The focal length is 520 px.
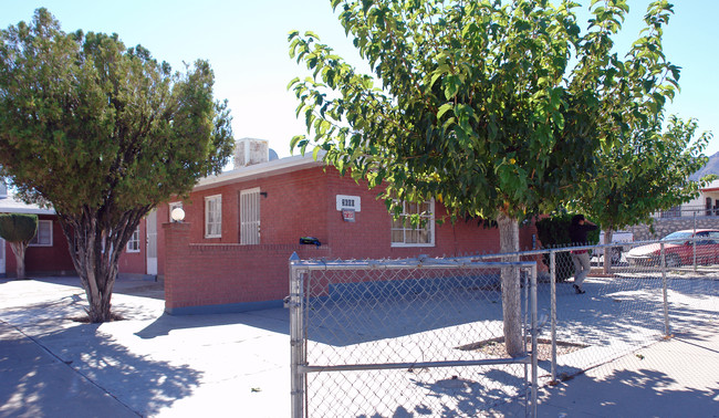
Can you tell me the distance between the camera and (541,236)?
16.0 metres

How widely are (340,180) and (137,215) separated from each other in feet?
14.3

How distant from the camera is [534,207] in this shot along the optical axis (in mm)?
6141

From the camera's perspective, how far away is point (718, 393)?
16.4 ft

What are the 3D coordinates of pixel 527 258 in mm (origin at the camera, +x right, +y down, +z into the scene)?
(4621, 1357, 14398)

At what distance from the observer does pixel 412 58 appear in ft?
18.4

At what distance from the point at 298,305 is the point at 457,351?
424 cm

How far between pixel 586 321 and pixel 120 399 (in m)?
7.57

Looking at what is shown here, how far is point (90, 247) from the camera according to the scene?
8.96m

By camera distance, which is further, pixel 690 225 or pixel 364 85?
pixel 690 225

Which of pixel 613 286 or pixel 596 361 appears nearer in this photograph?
pixel 596 361

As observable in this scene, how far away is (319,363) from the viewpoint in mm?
6277

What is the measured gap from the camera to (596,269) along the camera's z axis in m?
19.1

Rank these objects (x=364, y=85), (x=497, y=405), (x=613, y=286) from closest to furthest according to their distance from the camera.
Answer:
(x=497, y=405)
(x=364, y=85)
(x=613, y=286)

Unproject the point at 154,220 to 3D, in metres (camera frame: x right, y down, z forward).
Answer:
(-7.18, 0.41, 18.28)

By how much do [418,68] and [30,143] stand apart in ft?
18.6

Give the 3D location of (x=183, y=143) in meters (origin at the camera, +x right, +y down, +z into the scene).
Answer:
(-3.00, -1.12, 8.88)

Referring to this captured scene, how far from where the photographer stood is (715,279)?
12.0 meters

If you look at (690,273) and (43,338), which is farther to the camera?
(690,273)

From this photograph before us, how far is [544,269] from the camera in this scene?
16.8 meters

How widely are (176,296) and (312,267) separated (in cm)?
741

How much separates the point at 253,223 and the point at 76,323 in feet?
19.4

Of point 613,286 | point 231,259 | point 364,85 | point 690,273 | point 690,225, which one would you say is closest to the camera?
point 364,85
